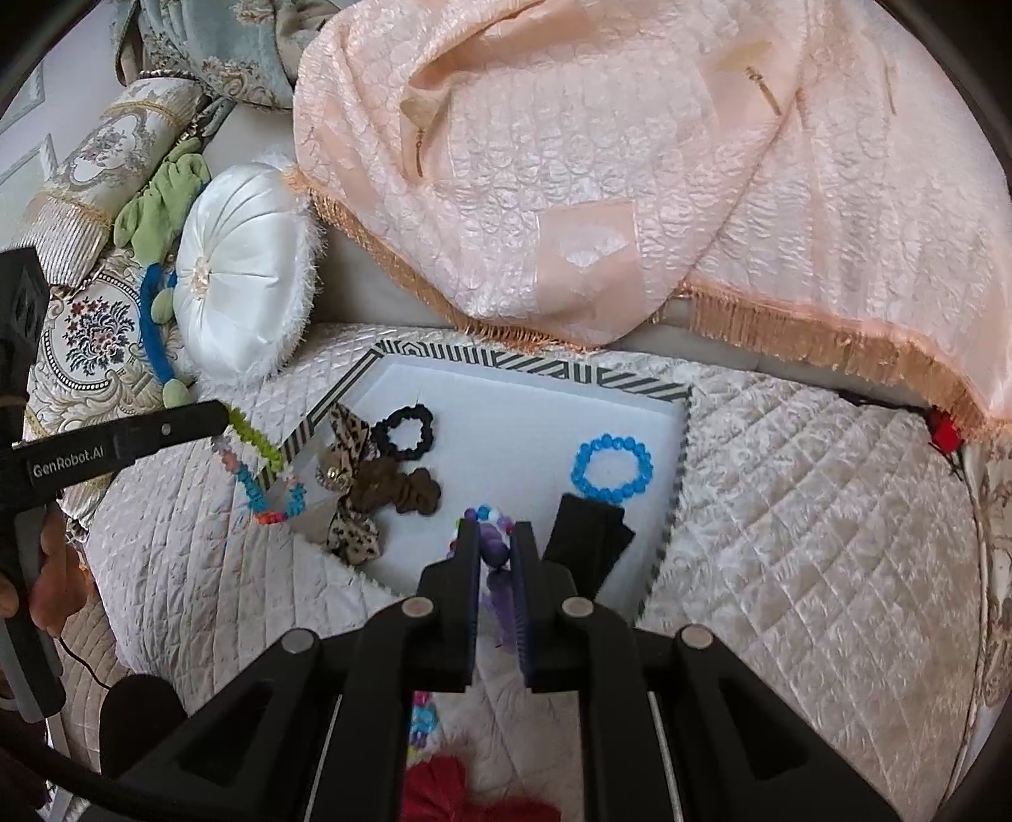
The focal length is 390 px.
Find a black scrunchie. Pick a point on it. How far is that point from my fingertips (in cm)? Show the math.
Where the fingertips would meet: pixel (492, 538), depth ≈ 12.9 cm
Black scrunchie: pixel (381, 432), depth ≈ 34.7 cm
Forward = object depth − fingertip depth = 34.7 − 12.9 = 21.8 cm
Right of the fingertips ≈ -10.1 cm
Down from the fingertips ≈ -3.7 cm
Total distance = √(forward² + right² + down²) = √(21.8² + (-10.1)² + (-3.7)²) = 24.3 cm
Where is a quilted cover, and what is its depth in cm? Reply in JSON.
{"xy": [792, 549], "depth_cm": 20.0}
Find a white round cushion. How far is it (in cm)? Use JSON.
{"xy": [251, 235], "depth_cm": 39.8}
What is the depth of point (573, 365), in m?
0.321
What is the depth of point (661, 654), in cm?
6.5
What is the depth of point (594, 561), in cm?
21.1
